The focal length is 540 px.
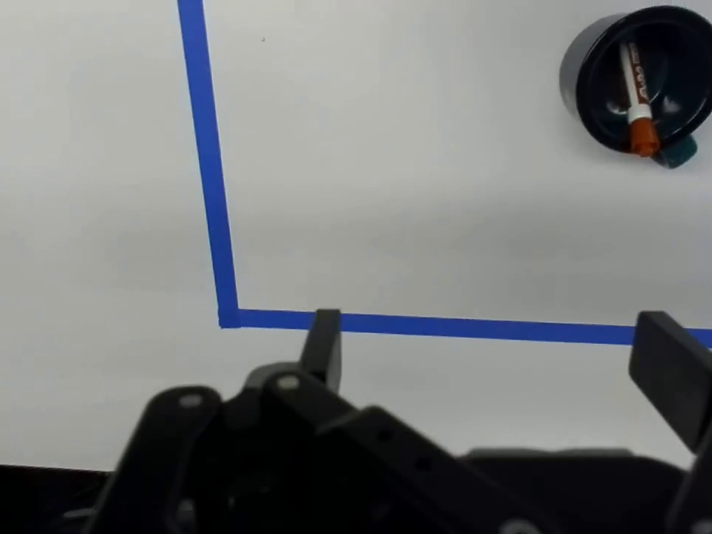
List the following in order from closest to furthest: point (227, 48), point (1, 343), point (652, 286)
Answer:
point (227, 48), point (652, 286), point (1, 343)

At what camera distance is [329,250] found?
0.58m

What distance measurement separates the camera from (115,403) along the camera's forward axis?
2.329 ft

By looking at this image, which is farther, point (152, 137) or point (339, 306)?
point (339, 306)

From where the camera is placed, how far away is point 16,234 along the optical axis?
24.51 inches

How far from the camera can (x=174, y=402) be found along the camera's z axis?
0.352ft

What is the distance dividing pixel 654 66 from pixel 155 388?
642 mm

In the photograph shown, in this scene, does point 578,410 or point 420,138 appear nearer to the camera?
point 420,138

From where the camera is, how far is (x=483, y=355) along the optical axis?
1.990ft

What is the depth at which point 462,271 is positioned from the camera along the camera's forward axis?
1.859 ft

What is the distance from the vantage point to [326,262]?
1.921 ft

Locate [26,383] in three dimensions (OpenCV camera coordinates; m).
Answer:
(-0.420, 0.149, 0.716)

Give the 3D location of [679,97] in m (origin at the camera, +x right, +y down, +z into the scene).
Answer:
(0.259, -0.136, 0.425)

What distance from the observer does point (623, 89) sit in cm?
44.6

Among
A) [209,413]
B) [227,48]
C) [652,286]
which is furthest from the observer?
[652,286]

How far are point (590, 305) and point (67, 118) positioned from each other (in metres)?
0.57

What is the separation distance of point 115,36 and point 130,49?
16 millimetres

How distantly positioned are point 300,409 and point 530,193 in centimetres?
46.5

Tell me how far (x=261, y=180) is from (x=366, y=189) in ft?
0.35

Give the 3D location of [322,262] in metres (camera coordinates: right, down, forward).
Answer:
(-0.036, -0.005, 0.585)

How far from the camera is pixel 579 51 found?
41.5cm

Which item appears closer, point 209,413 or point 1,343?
point 209,413

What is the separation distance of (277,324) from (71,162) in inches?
10.72
